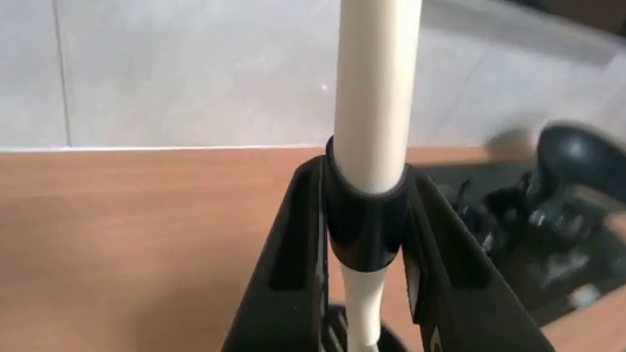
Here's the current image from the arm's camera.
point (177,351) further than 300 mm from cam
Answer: yep
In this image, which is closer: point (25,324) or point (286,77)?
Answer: point (25,324)
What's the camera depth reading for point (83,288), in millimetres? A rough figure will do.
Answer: 462 mm
